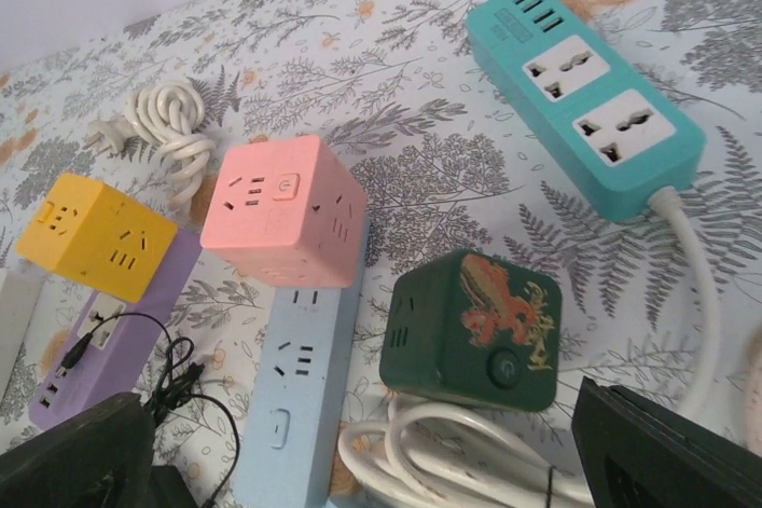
Q1. Suppose a calibration error shifted a marker from the pink cube socket seen at <282, 228> to the yellow cube seen at <96, 238>. In which direction is the shift, right or left?
A) right B) left
A1. B)

Q2. If fog creeps into the image from the bottom edge, which of the dark green cube socket seen at <473, 325> or the pink cube socket seen at <282, 228> is swallowed first?
A) the pink cube socket B) the dark green cube socket
A2. B)

Q3. Trimming a strip off just one side edge, which side, left or right, would you crop to cut out the yellow cube seen at <96, 238> but keep the teal power strip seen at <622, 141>?
A) left B) right
A3. A)

Q4. In a mirror-image copy of this photo, is the teal power strip to the left or right of the dark green cube socket seen at <473, 325>?
A) right B) left
A4. B)

Q5. Would a sideways shift to the camera's right take the gripper away from or toward the pink cube socket seen at <282, 228>?
A) away from B) toward
A5. A)

